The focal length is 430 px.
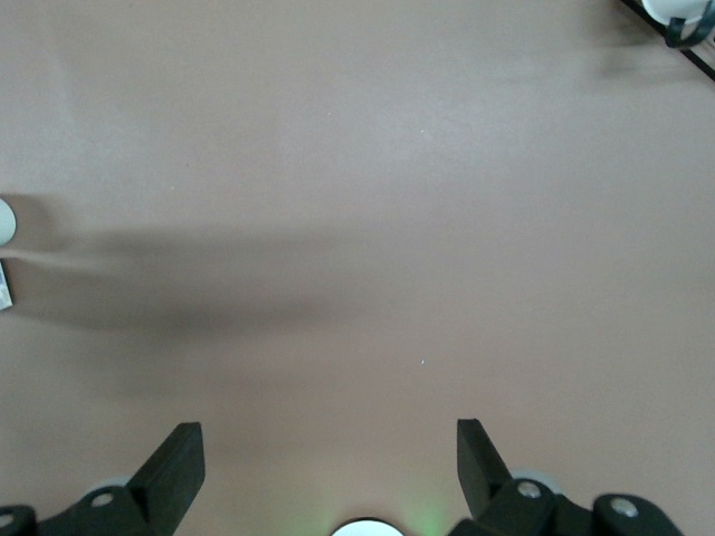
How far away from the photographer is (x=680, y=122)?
570 mm

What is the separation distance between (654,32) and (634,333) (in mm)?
407

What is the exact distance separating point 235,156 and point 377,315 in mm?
300

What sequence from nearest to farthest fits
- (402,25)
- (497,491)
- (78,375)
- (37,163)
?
(497,491) < (402,25) < (37,163) < (78,375)

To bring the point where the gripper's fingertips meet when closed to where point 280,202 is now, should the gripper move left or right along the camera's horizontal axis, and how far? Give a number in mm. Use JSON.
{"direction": "left", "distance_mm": 100}

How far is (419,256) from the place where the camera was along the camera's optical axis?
24.27 inches

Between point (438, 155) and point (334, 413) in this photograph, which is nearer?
point (438, 155)

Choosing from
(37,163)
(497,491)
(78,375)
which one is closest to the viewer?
(497,491)

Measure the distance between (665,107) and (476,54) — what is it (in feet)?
0.857

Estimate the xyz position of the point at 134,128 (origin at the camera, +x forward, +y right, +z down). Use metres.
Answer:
(0.588, -0.309, -0.193)

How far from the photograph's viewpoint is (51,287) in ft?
2.090

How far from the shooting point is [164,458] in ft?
0.405

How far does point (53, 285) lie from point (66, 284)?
0.068ft

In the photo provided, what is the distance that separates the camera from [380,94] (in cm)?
57.2

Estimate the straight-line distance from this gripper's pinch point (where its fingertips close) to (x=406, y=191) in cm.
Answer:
47.1

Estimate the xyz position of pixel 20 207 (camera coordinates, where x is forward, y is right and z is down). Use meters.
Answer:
(0.613, -0.487, -0.090)

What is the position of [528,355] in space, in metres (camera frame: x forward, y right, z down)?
(0.644, 0.252, 0.129)

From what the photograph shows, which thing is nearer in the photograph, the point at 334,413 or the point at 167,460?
the point at 167,460

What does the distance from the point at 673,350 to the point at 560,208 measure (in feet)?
0.923

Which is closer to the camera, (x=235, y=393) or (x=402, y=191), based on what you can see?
(x=402, y=191)

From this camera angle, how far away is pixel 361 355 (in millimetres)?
650

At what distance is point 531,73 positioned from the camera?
562 mm

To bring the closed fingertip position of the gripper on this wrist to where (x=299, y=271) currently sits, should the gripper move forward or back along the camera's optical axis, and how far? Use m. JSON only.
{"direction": "forward", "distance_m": 0.461}

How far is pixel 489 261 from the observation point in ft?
2.020

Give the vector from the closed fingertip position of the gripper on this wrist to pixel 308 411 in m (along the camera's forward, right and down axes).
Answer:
(0.507, -0.069, 0.161)

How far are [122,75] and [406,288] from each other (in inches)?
19.03

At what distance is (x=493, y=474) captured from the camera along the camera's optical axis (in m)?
0.114
